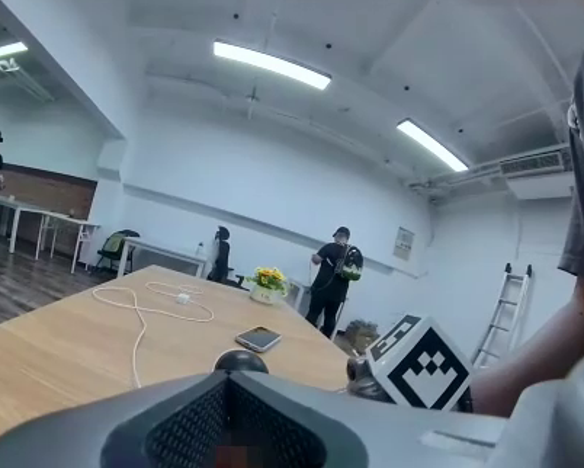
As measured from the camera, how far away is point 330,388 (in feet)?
1.32

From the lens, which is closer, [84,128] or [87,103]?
[87,103]

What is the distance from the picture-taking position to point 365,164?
3.88 m

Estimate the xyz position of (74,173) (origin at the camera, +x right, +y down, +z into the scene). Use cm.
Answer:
(-330.6, -113.1, 237.3)

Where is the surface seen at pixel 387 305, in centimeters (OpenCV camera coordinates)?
(180.9, 126.9, 398.6)

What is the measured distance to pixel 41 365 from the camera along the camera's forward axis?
0.13 m

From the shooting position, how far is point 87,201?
96.75 inches

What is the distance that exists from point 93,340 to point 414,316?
447 millimetres

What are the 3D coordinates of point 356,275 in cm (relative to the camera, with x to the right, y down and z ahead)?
(81.6, 49.8, 277.2)

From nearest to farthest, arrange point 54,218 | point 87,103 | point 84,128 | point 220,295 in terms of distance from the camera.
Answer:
point 220,295 < point 87,103 < point 54,218 < point 84,128

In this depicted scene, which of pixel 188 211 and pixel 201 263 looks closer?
pixel 201 263

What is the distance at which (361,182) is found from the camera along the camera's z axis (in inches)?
150.99

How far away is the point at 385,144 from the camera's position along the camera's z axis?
3626 mm

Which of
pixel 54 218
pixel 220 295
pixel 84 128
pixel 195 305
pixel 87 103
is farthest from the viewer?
pixel 84 128

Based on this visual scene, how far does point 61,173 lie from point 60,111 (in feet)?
4.05

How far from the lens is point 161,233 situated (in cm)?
291.2

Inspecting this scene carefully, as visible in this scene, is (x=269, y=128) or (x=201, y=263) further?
(x=269, y=128)

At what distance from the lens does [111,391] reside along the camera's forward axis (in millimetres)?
165

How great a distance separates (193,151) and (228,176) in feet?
2.17

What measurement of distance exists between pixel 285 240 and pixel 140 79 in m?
3.28

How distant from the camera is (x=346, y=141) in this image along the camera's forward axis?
347.6 centimetres

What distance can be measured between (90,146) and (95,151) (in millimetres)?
146

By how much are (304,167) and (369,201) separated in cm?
126.2
